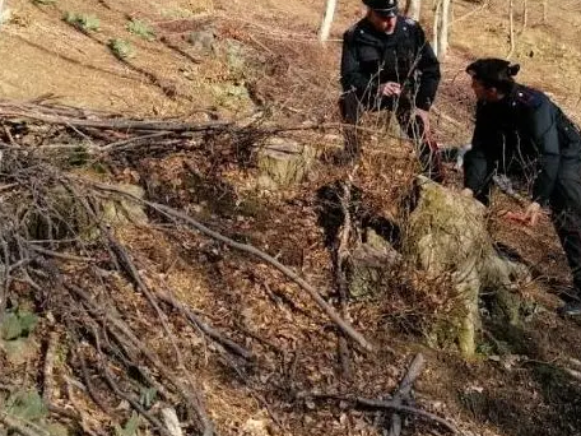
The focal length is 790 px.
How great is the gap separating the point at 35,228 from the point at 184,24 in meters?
8.79

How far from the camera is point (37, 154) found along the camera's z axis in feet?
14.3

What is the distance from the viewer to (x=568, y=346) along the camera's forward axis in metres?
4.53

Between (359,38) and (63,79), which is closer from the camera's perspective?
(359,38)

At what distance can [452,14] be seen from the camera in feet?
77.1

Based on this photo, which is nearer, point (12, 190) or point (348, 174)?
point (12, 190)

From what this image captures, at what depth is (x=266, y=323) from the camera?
4.07 metres

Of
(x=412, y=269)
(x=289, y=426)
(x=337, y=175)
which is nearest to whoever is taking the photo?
(x=289, y=426)

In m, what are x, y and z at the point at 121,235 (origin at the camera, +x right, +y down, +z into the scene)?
(-0.92, 0.09, 4.38)

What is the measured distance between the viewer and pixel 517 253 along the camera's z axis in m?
5.51

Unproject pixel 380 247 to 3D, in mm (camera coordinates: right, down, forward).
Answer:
(511, 170, 4471)

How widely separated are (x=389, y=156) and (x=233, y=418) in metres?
1.98

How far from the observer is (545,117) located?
4542mm

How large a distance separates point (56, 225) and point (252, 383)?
4.06 ft

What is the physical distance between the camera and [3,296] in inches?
121

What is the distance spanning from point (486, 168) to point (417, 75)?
847 millimetres

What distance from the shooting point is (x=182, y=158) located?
208 inches

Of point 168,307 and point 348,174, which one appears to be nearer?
point 168,307

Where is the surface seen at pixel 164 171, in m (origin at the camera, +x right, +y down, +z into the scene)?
(-0.81, -0.30, 5.12)

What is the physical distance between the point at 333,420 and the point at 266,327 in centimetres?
67

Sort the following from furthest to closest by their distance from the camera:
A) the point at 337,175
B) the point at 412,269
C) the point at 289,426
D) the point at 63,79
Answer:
the point at 63,79 > the point at 337,175 > the point at 412,269 > the point at 289,426

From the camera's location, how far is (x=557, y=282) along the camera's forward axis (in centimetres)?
517

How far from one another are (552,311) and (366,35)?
2196 mm
